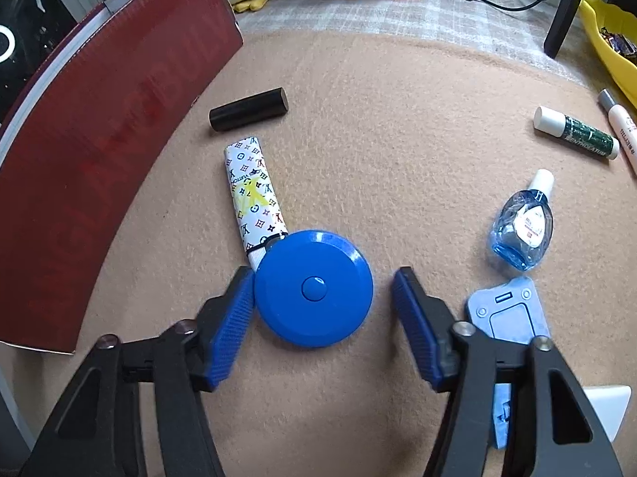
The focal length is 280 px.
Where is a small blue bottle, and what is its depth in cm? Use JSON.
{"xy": [520, 235], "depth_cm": 10.3}
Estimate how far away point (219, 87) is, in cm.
20.8
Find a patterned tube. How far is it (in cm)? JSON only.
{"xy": [259, 218], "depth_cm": 13.8}
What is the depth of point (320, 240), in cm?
11.6
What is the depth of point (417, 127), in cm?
15.7
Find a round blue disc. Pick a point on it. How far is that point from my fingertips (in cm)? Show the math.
Where the fingertips would meet: at (326, 276), depth ~ 12.9 cm
Round blue disc: at (313, 284), depth ~ 11.1 cm
Forward = object depth - fingertip depth = 11.1 - 12.9 = -1.8 cm
Right of the fingertips ~ -0.5 cm
Down from the fingertips ~ -0.1 cm
Distance = sqrt(forward**2 + right**2 + down**2) = sqrt((-1.8)**2 + (-0.5)**2 + (-0.1)**2) = 1.9 cm
